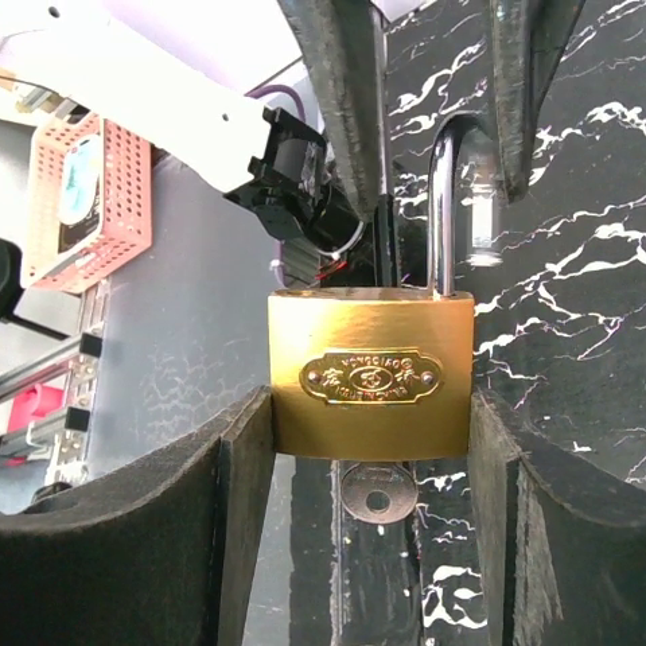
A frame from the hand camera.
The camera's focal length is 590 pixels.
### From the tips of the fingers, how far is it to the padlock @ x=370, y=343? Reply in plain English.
The distance separating the padlock @ x=370, y=343 from the fingertips is 21 millimetres.

